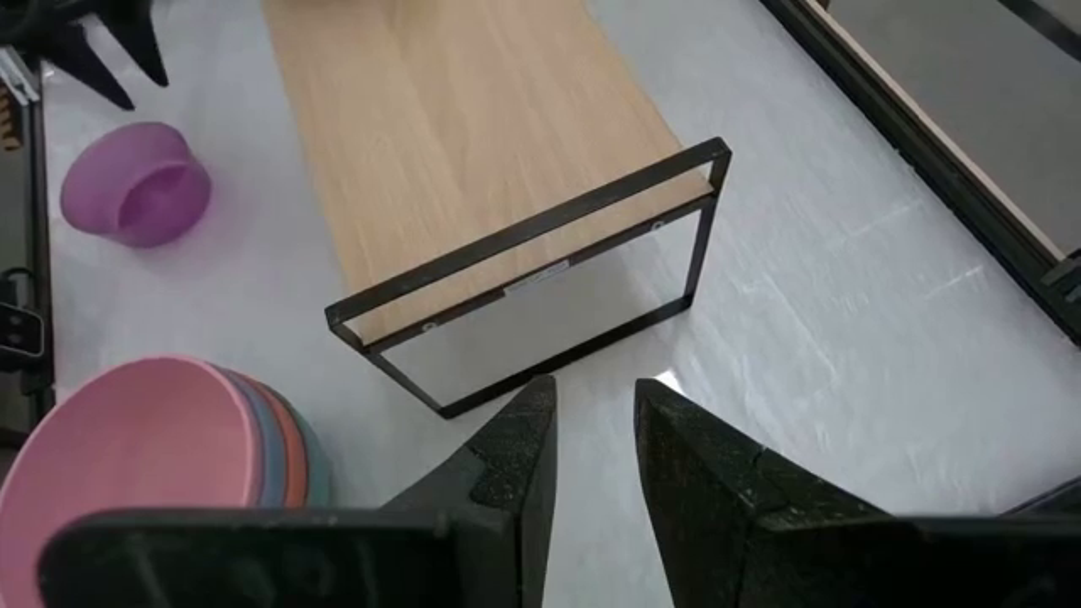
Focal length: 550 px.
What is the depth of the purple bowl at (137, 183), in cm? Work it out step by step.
Actual size ≈ 11.7 cm
Edge pixels: (99, 141), (168, 241)
Size in the image = √((168 − 99)² + (241 − 141)²) = 121 px
Distance from the camera = focal length × actual size / size in the image = 550 × 11.7 / 121 = 53.2 cm
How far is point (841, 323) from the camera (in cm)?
40.0
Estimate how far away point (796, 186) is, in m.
0.45
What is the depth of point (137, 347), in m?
0.47
